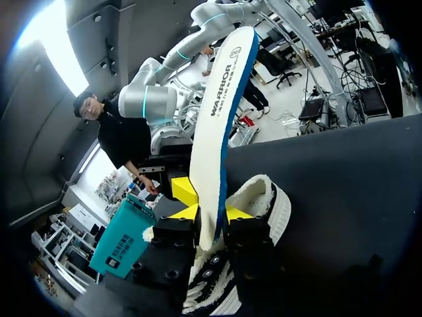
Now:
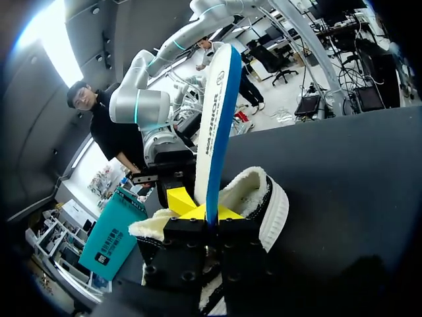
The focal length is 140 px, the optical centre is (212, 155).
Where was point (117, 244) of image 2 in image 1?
[127, 249]
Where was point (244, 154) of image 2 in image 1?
[247, 166]
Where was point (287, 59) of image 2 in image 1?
[290, 61]
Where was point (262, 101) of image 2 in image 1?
[266, 105]
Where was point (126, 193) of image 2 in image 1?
[135, 200]
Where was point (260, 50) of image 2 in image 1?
[263, 53]
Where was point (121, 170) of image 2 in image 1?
[128, 175]
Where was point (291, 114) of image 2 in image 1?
[295, 118]
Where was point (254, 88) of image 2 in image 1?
[259, 92]
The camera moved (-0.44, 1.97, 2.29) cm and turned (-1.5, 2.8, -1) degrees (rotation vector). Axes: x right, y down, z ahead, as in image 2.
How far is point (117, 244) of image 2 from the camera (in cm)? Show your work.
Match in image 1: (127, 249)
Lens distortion: too large to triangulate
Estimated depth ≈ 29.5 cm
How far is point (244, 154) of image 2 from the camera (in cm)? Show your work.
Match in image 1: (247, 166)
Lens distortion: small
Corrected for the turn = (247, 166) rotated by (1.5, -2.8, 1) degrees = (240, 163)
Disparity in y = 163 - 154 = 9 px, too small to triangulate
Estimated depth ≈ 28.4 cm
